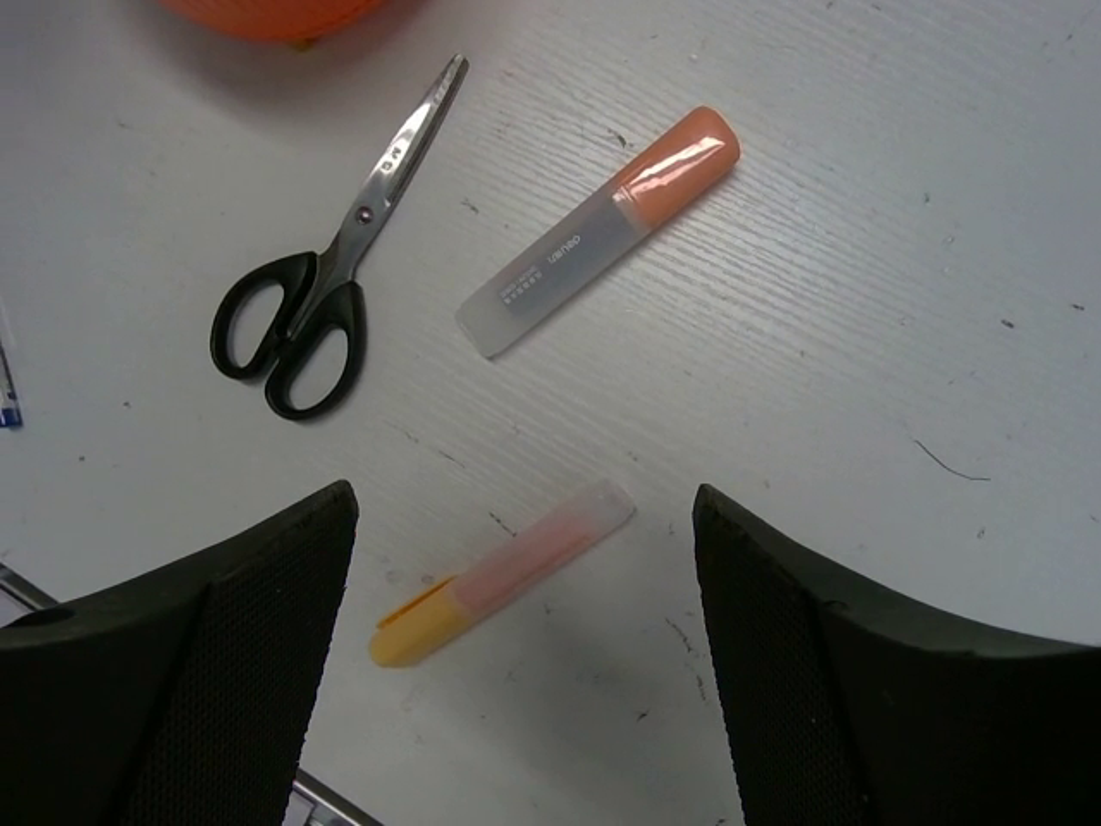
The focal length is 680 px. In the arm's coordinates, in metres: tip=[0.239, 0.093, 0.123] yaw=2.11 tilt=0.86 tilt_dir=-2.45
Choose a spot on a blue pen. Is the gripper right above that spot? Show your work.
Blue pen: pixel (9, 403)
Spot straight below the gripper: (587, 454)
Offset right in the image ≈ -0.268 m
Offset up in the image ≈ 0.017 m
Image right, in the arm's axes = (cos(yaw), sin(yaw)) = (cos(2.11), sin(2.11)) = (-0.513, 0.858)
Image up, in the arm's axes = (-sin(yaw), cos(yaw)) = (-0.858, -0.513)
Move = offset right × image right + offset up × image up = -0.268 × (-0.513, 0.858) + 0.017 × (-0.858, -0.513) = (0.123, -0.239) m
New position = tip + move = (0.239, 0.093) + (0.123, -0.239) = (0.362, -0.146) m
Distance to move = √(0.123² + (-0.239)²) = 0.269 m
Lined up (within 0.02 m)? 0.269 ≥ 0.02, so no
